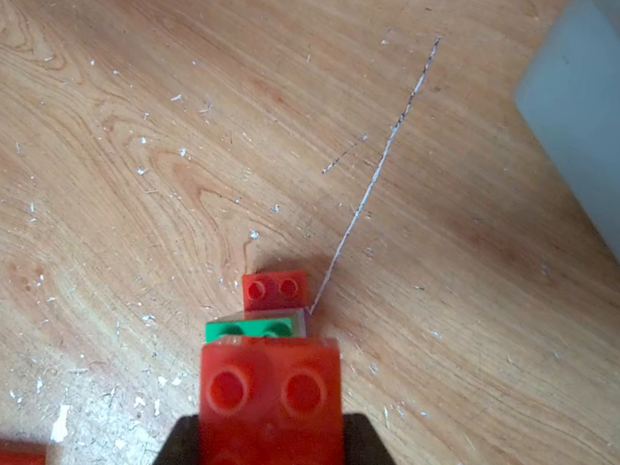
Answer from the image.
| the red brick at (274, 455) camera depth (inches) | 3.2 |
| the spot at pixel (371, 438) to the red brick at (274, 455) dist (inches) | 0.8 |
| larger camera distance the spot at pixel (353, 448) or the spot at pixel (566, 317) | spot at pixel (566, 317) |
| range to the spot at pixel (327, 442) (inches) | 3.2 |
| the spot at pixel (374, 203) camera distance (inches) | 8.7 |
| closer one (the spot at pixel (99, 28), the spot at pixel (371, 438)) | spot at pixel (371, 438) |
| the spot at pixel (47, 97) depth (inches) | 9.6 |
